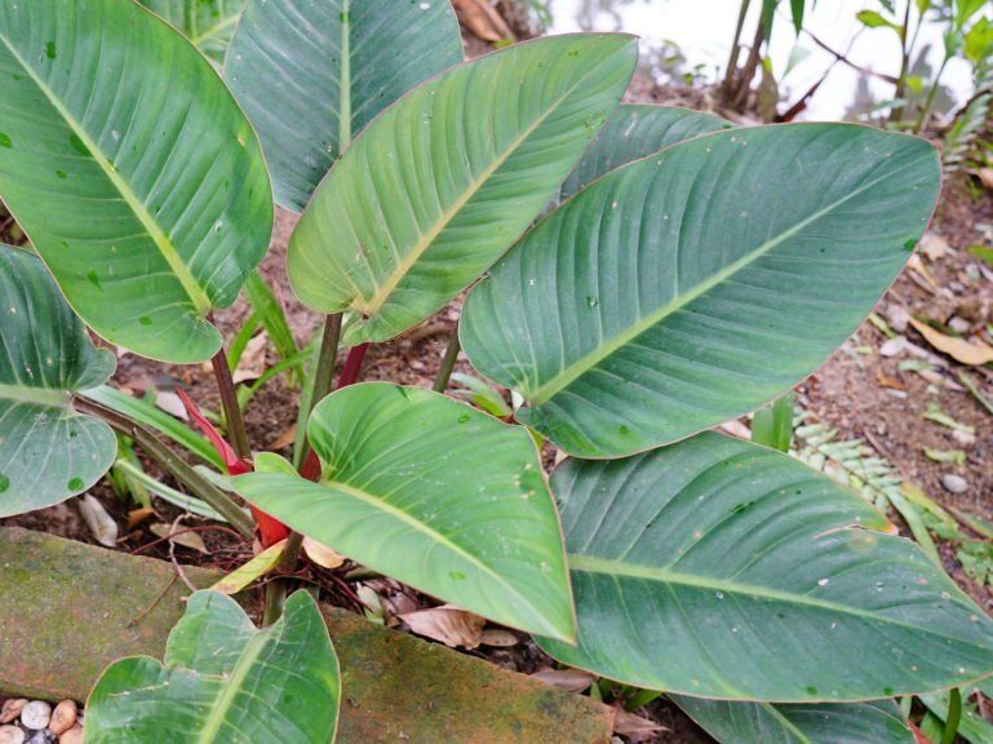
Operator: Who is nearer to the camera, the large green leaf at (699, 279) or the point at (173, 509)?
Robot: The large green leaf at (699, 279).
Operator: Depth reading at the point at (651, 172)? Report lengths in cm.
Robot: 78.6 centimeters.
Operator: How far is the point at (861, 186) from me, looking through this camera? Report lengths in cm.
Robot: 74.5 centimeters.
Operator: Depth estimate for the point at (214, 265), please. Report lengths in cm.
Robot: 79.5 centimeters.
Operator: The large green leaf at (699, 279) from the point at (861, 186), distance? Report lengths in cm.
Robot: 10.0 centimeters.
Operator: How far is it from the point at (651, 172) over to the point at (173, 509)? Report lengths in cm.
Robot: 41.3 centimeters.
